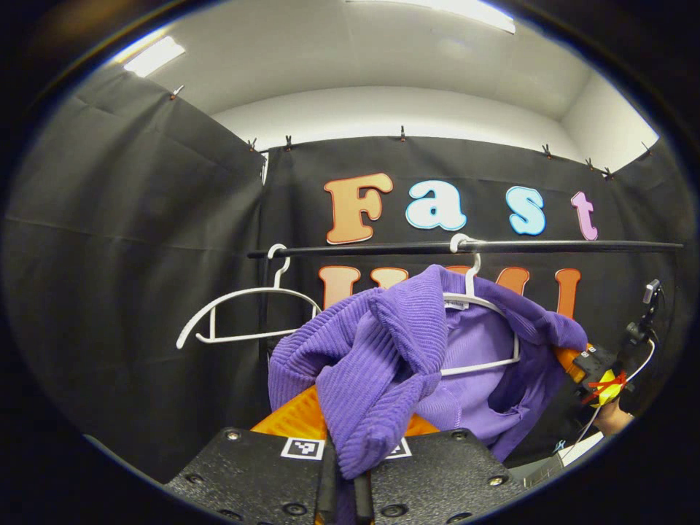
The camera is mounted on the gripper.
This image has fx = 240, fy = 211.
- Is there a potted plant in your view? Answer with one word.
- No
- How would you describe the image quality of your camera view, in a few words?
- Well lit, with strong fisheye distortion.
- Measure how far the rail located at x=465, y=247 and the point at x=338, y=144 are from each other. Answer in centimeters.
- 92.6 cm
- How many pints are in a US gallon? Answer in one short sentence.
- There are eight pints in a US gallon.
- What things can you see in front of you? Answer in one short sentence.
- I can see a purple corduroy garment, white hangers on a black rail, colourful letters on a black curtain, and gripper parts.
